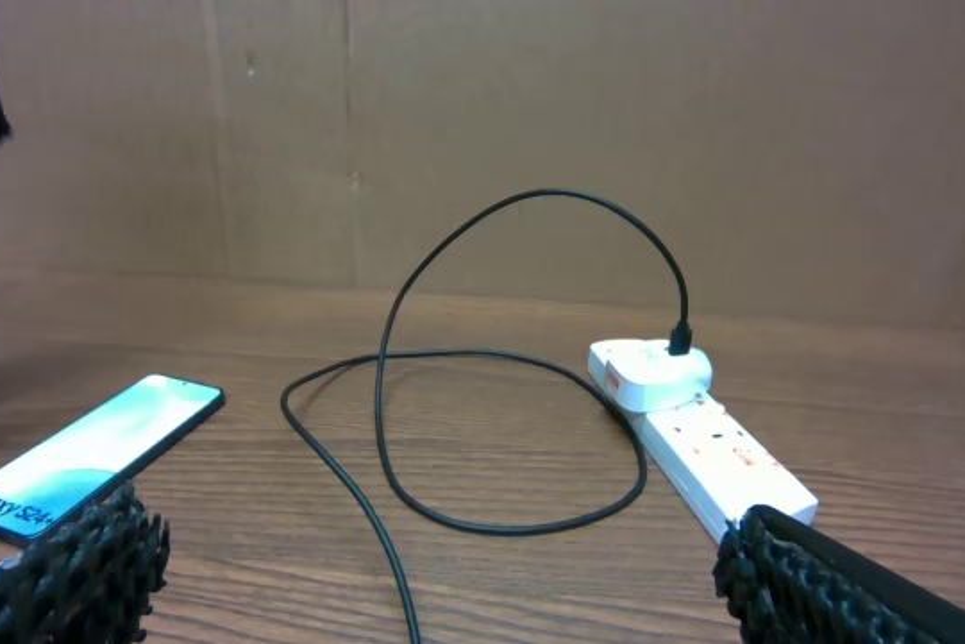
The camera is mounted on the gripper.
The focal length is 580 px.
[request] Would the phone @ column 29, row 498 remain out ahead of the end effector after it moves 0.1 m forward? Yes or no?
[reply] yes
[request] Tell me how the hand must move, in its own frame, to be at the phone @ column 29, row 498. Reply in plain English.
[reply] Shift 0.252 m to the left, 0.164 m down and 0.189 m forward.
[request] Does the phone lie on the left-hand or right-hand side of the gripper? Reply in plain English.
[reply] From what I can see, left.
